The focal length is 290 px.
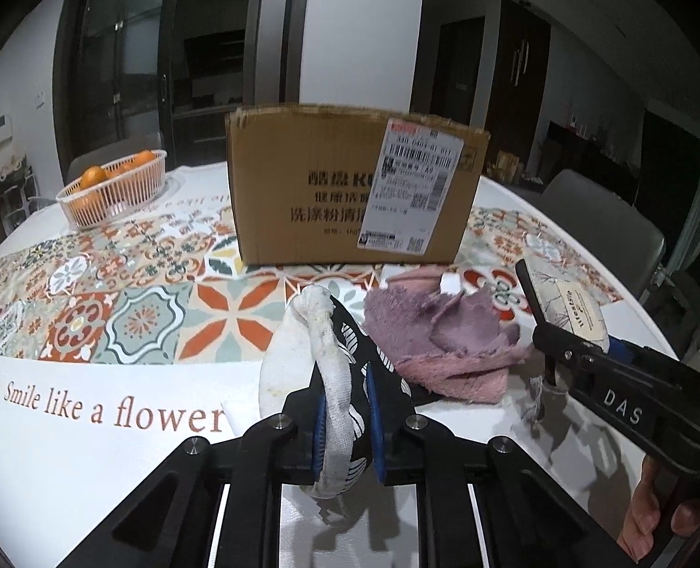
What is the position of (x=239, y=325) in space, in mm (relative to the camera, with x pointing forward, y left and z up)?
(216, 89, -33)

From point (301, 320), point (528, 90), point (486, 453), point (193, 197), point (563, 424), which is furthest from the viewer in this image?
point (528, 90)

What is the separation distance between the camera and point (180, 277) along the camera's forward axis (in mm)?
258

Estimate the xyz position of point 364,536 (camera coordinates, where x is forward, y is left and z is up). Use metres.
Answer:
(0.105, -0.008, -0.132)

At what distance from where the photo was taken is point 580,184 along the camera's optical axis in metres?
0.49

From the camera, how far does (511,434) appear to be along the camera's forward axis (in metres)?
0.15

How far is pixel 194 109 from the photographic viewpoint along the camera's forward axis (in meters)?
2.64

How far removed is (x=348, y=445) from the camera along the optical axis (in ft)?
0.28

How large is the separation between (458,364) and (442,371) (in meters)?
0.01

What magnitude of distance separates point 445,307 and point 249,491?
0.18m

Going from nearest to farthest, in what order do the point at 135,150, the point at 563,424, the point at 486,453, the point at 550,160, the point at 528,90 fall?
1. the point at 486,453
2. the point at 563,424
3. the point at 135,150
4. the point at 528,90
5. the point at 550,160

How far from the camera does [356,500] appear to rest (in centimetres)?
12.2

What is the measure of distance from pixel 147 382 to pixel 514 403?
0.28 meters

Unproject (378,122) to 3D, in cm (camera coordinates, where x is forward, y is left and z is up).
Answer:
(20.2, -2.3, 13.0)

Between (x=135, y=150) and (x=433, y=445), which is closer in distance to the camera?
(x=433, y=445)

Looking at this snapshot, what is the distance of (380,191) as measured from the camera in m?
0.24

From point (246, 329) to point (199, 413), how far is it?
0.261 ft

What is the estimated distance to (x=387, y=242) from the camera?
0.913 ft

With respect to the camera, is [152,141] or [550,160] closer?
[152,141]

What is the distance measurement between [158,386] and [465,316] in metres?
0.23

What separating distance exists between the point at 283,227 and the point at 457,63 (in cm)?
339.7

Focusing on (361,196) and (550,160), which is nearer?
(361,196)

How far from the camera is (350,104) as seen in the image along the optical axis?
1.26 m
